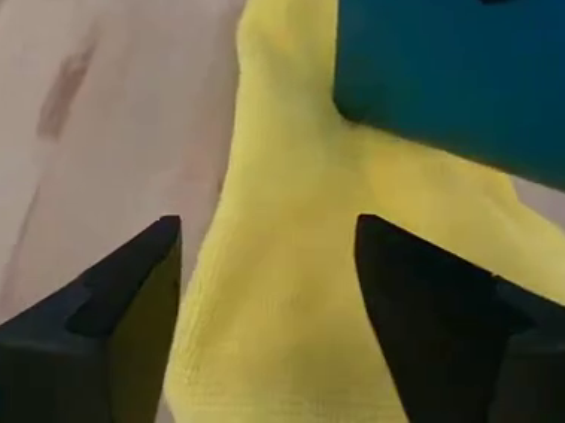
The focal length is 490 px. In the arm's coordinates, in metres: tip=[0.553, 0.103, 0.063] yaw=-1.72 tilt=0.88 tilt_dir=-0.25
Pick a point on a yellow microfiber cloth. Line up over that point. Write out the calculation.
Yellow microfiber cloth: pixel (276, 350)
Going straight down, the gripper lands at: (250, 287)
Error right in the image ~ 0.007 m
Error up in the image ~ -0.018 m
Image right, in the arm's axes = (cos(yaw), sin(yaw)) = (cos(-1.72), sin(-1.72)) = (-0.149, -0.989)
Image up, in the arm's axes = (-sin(yaw), cos(yaw)) = (0.989, -0.149)
Move = error right * image right + error up * image up = 0.007 * (-0.149, -0.989) + (-0.018) * (0.989, -0.149) = (-0.019, -0.004) m
Target = tip + move = (0.553, 0.103) + (-0.019, -0.004) = (0.534, 0.099) m
Distance to move = sqrt((-0.019)**2 + (-0.004)**2) = 0.019 m
Lined up before moving (within 0.02 m)? 0.019 < 0.02, so yes
